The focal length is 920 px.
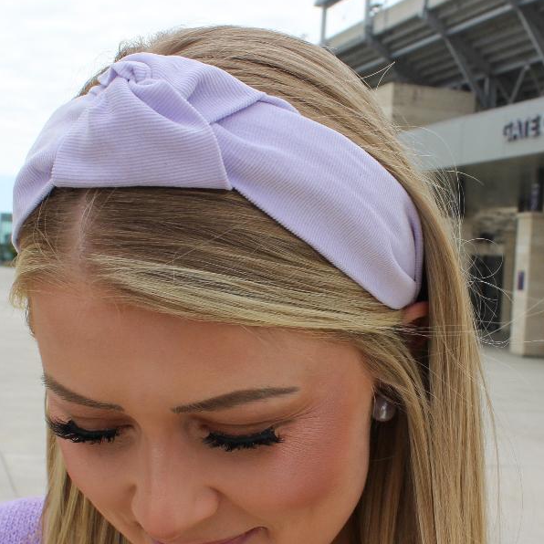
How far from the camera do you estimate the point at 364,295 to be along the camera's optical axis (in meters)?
1.18

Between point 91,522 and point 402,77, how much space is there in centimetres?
4046

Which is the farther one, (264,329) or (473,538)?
(473,538)

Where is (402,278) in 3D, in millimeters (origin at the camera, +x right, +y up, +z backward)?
(172, -9, -1214)

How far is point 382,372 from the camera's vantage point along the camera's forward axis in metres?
1.25

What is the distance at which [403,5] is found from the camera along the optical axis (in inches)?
1452

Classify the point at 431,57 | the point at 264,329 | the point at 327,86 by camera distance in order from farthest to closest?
the point at 431,57
the point at 327,86
the point at 264,329

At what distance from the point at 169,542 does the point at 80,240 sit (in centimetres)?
39

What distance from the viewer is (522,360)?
19.5 metres

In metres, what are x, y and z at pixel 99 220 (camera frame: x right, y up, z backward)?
(-0.21, 0.06, -1.13)

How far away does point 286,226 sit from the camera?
1.10 metres

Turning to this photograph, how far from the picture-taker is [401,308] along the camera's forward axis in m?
1.27

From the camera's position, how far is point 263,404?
1069 millimetres

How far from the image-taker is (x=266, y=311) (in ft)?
3.47

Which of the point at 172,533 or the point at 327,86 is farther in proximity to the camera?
the point at 327,86

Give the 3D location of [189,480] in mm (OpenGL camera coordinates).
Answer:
(-99, -249, -1084)

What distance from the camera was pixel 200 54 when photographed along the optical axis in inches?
50.9

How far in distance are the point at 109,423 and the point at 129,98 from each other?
0.40 meters

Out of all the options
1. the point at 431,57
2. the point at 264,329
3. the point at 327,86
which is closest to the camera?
the point at 264,329

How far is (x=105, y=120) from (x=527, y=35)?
33.8m

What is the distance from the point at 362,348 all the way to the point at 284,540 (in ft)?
0.87

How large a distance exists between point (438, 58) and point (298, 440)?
38577 mm
